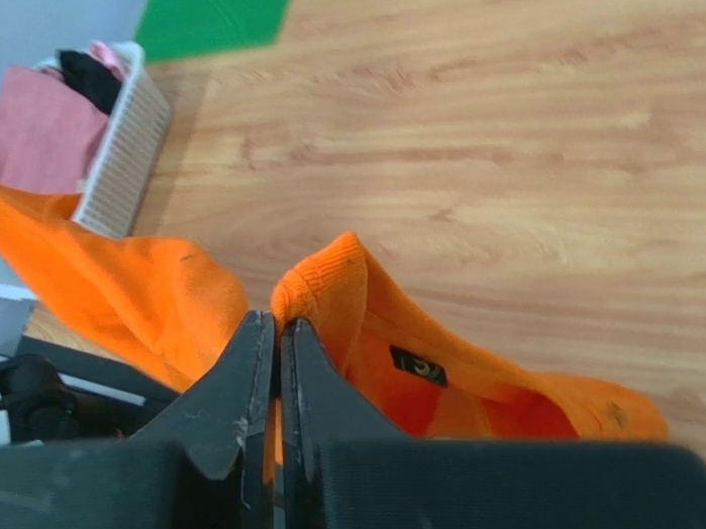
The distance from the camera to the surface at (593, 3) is 0.613 m.
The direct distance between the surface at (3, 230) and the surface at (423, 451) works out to 0.487 m.
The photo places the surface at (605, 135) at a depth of 0.566 m.
